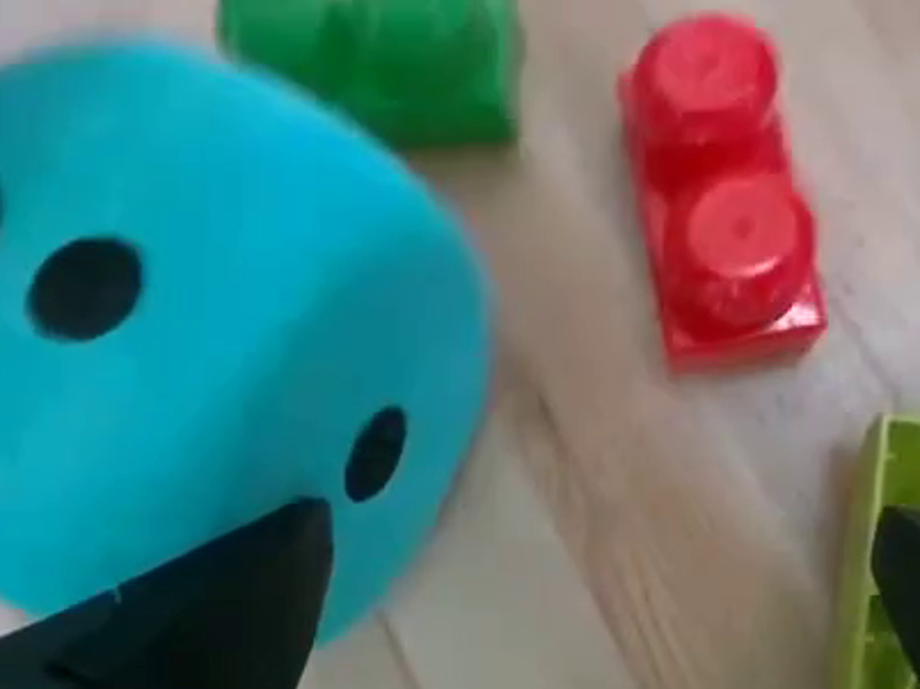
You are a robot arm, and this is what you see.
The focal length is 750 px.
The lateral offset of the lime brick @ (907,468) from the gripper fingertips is 6 centimeters to the right.
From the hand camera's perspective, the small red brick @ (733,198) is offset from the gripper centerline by 4 centimeters up.
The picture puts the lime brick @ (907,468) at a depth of 14 centimeters.
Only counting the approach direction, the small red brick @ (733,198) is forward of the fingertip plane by 4 centimeters.
